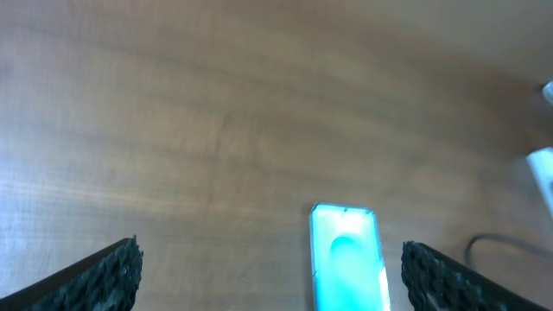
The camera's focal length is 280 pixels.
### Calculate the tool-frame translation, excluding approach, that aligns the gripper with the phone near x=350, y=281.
2.6 inches right, 5.4 inches down

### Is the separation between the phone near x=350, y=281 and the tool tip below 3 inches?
Nope

